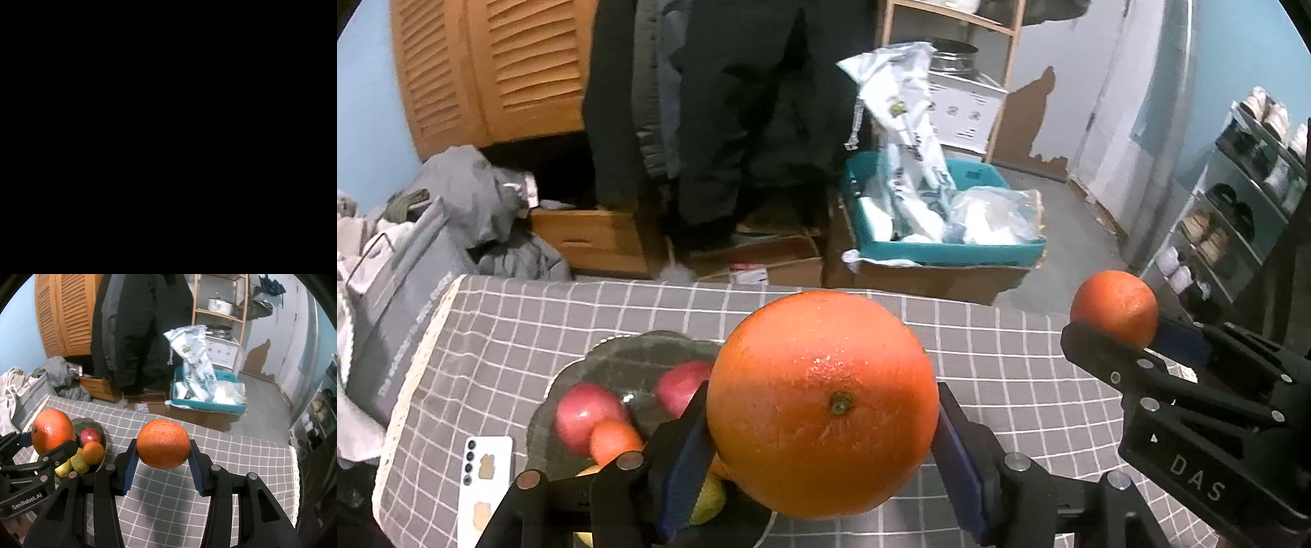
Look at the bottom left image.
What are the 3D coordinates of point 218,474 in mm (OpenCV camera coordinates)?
(34, 39, 67)

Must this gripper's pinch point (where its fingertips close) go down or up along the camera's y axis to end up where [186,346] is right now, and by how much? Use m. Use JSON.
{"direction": "up", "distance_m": 0.293}

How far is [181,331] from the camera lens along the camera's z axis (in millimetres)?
451

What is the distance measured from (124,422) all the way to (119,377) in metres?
0.296

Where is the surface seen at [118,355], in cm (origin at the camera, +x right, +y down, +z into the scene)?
(-20.7, -24.8, 53.2)

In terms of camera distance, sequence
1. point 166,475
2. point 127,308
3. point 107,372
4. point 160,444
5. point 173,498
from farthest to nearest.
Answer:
1. point 107,372
2. point 127,308
3. point 166,475
4. point 173,498
5. point 160,444

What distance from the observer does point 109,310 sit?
41.6 centimetres

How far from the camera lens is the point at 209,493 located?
0.204 feet

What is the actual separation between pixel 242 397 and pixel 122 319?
610 millimetres

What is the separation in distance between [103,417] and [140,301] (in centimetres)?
49.4

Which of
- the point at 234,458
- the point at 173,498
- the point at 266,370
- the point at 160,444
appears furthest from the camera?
the point at 266,370

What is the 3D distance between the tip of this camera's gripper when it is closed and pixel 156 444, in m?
0.038

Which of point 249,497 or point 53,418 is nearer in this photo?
point 249,497

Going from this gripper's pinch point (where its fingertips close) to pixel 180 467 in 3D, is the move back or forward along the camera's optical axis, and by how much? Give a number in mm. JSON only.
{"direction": "forward", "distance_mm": 194}

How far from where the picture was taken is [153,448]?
9.3 cm

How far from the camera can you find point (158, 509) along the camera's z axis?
0.792ft

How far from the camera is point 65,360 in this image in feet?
2.579

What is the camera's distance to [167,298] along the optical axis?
0.418 meters

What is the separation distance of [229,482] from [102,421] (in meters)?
0.434

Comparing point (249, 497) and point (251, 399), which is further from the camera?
point (251, 399)

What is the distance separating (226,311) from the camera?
0.512 metres

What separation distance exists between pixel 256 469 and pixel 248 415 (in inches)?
31.10

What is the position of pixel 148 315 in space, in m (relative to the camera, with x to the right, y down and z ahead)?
(-0.061, -0.403, 0.446)

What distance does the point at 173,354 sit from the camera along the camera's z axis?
0.576 m

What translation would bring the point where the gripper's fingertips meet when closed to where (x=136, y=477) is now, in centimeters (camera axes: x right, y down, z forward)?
(-6.7, 12.8, 15.8)

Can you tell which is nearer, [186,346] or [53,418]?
[53,418]

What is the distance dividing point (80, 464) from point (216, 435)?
0.397m
